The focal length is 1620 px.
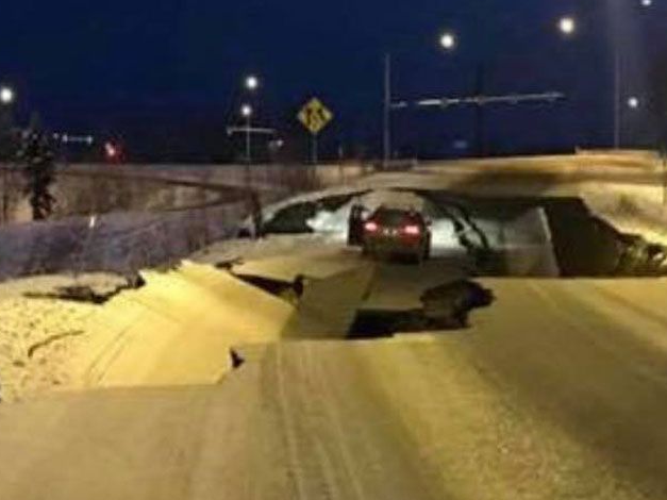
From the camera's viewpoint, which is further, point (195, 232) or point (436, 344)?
point (195, 232)

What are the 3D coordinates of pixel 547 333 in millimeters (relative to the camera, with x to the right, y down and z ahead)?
(2801, 1094, 21194)

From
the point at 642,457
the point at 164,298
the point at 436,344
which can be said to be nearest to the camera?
the point at 642,457

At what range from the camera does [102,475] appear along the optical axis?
11577 millimetres

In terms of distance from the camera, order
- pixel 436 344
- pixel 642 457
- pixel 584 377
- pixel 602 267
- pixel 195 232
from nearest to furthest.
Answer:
pixel 642 457 → pixel 584 377 → pixel 436 344 → pixel 602 267 → pixel 195 232

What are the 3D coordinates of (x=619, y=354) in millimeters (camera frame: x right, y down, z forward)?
(3326, 1218, 18806)

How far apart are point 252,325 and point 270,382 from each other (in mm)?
8208

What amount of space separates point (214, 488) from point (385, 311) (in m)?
14.4

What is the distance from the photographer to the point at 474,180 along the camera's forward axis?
68114mm

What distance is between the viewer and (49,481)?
11342 millimetres

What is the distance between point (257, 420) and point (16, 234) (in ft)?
215

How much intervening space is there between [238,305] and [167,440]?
46.7ft

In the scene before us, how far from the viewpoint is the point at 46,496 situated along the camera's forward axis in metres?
10.9

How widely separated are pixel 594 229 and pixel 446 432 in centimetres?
3071

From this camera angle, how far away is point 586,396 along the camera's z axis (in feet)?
51.2

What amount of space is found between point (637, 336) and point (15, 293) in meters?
9.80

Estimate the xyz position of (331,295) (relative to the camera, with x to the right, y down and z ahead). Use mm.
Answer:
(-37, 795, 28433)

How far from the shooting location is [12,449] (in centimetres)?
1243

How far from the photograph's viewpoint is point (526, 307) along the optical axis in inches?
968

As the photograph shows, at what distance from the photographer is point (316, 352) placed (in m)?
19.1

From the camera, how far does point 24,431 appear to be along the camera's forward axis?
520 inches

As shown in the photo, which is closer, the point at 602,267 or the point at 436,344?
the point at 436,344
